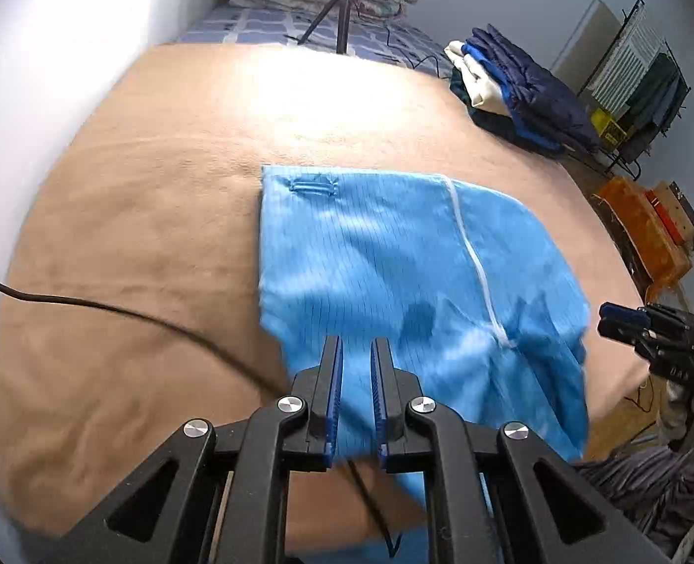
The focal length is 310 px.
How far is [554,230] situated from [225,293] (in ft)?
1.550

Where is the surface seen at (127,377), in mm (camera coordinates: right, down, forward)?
(-154, 68, 165)

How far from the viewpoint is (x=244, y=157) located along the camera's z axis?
0.968 feet

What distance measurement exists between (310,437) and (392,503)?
0.163 meters

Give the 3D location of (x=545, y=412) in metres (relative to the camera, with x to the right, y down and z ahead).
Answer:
(0.172, 0.116, 0.206)

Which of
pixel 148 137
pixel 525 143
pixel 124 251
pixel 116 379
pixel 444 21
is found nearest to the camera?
pixel 116 379

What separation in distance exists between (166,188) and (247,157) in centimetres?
9.4

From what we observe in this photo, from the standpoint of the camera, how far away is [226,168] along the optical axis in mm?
280

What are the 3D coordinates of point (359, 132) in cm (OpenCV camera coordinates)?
(1.6, -20.1, 37.5)

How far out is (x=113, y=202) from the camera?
0.227 m

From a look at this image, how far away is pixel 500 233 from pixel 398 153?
17.3 cm

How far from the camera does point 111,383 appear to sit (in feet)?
0.518

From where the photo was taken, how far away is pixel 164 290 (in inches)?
8.09

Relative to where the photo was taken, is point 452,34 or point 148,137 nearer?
point 148,137

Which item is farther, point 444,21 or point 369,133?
point 444,21

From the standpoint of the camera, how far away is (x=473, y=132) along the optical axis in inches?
19.53

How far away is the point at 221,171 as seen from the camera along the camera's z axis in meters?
0.276

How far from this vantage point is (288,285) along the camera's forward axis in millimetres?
201

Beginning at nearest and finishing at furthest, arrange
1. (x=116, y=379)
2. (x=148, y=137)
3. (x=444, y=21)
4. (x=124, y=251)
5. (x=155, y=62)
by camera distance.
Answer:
(x=116, y=379)
(x=124, y=251)
(x=148, y=137)
(x=155, y=62)
(x=444, y=21)

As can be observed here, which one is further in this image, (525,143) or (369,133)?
(525,143)

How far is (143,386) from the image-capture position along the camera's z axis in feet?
0.547

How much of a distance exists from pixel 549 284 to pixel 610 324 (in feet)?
0.306

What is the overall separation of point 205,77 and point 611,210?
2.140 m
